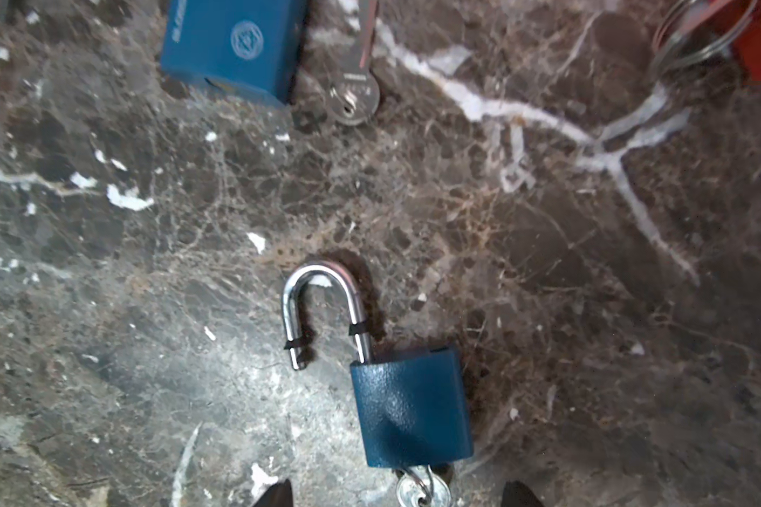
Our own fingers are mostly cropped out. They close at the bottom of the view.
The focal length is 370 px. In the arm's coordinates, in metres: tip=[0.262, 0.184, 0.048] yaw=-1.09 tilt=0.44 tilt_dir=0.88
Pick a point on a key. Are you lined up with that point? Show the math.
Key: pixel (352, 96)
Spot straight below the gripper: (404, 449)
Gap right in the image ≈ -0.020 m
Gap up in the image ≈ 0.113 m
Image right, in the arm's axes = (cos(yaw), sin(yaw)) = (cos(-1.09), sin(-1.09)) = (0.462, -0.887)
Image up, in the arm's axes = (-sin(yaw), cos(yaw)) = (0.887, 0.462)
Move = gap right * image right + gap up * image up = -0.020 * (0.462, -0.887) + 0.113 * (0.887, 0.462) = (0.091, 0.070) m
Target = tip + move = (0.262, 0.184) + (0.091, 0.070) = (0.353, 0.254) m
Distance to move = sqrt(0.091^2 + 0.070^2) = 0.115 m
Lined up (within 0.02 m)? 0.115 >= 0.02, so no
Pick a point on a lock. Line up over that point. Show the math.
Lock: pixel (410, 397)
Spot straight below the gripper: (404, 449)
Gap right in the image ≈ 0.002 m
Gap up in the image ≈ 0.017 m
Image right, in the arm's axes = (cos(yaw), sin(yaw)) = (cos(-1.09), sin(-1.09)) = (0.462, -0.887)
Image up, in the arm's axes = (-sin(yaw), cos(yaw)) = (0.887, 0.462)
Move = gap right * image right + gap up * image up = 0.002 * (0.462, -0.887) + 0.017 * (0.887, 0.462) = (0.016, 0.006) m
Target = tip + move = (0.262, 0.184) + (0.016, 0.006) = (0.278, 0.190) m
Distance to move = sqrt(0.016^2 + 0.006^2) = 0.017 m
Lined up already (within 0.02 m)? 0.017 < 0.02, so yes
